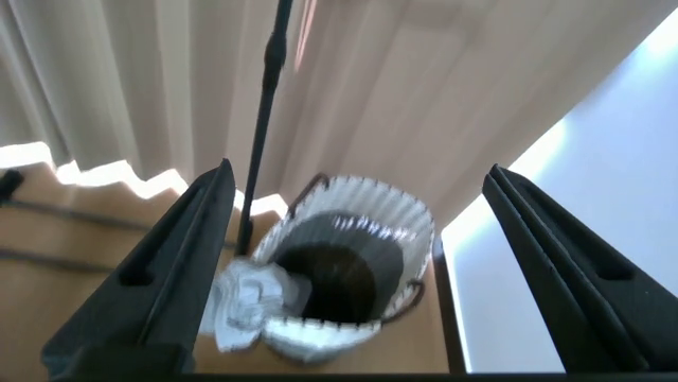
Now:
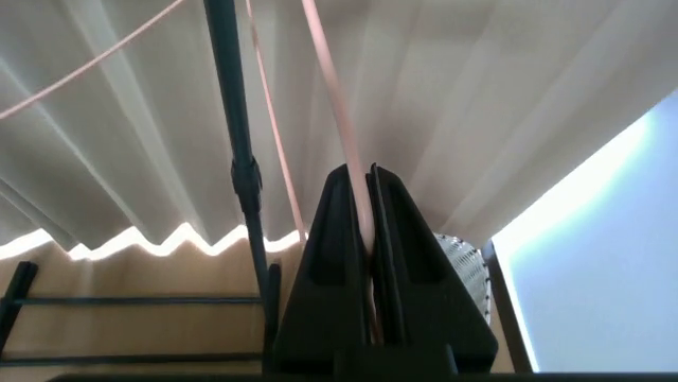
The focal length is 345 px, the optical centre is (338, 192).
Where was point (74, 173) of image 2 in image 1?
[99, 79]
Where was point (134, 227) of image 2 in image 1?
[124, 161]
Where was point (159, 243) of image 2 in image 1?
[145, 179]
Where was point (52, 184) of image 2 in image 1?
[76, 85]
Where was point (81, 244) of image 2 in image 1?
[74, 162]
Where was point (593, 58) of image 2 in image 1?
[529, 67]
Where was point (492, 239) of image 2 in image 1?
[441, 234]
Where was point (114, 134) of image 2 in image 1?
[146, 47]
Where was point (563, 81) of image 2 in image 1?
[508, 85]
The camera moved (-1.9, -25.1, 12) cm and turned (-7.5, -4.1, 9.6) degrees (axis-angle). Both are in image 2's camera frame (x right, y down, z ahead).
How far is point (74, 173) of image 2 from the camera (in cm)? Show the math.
Same point in image 1: (99, 79)
Lens distortion: small
With the camera's turn undone = (99, 79) rotated by (7.5, 4.1, -9.6) degrees = (106, 74)
Shift in y = 74 − 173 = -99 px
Pixels from centre = 74 − 192 = -118 px
Depth = (focal length × move down − pixels from centre × move ahead) / shift = (345 × (-25.1) − (-118) × 12) / (-99) = (-8659.5 − (-1416)) / (-99) = -7243.5 / (-99) = 73.2 cm
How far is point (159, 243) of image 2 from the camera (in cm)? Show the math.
Same point in image 1: (145, 179)
Lens distortion: small
With the camera's turn undone = (145, 179) rotated by (7.5, 4.1, -9.6) degrees = (172, 164)
Shift in y = 164 − 243 = -79 px
Pixels from centre = 164 − 192 = -28 px
Depth = (focal length × move down − pixels from centre × move ahead) / shift = (345 × (-25.1) − (-28) × 12) / (-79) = (-8659.5 − (-336)) / (-79) = -8323.5 / (-79) = 105.4 cm
